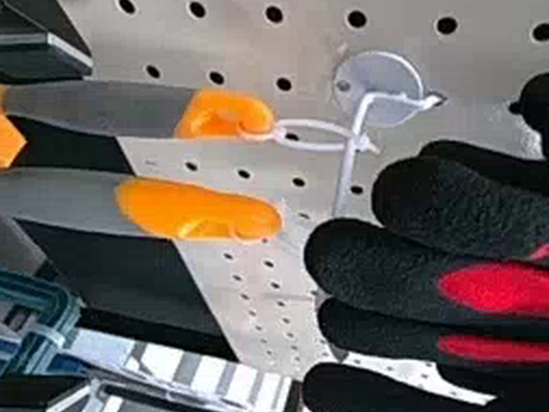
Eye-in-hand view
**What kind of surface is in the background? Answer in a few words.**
A pale board with rows of holes

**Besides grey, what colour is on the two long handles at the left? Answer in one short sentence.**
The handles also have orange on them.

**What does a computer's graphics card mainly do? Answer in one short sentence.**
It produces the images that are shown on the screen.

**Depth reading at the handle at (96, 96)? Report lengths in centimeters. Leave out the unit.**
17.4

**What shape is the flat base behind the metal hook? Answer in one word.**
Round

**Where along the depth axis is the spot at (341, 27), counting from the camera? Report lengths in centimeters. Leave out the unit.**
16.0

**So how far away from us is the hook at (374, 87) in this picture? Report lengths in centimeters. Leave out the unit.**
17.2

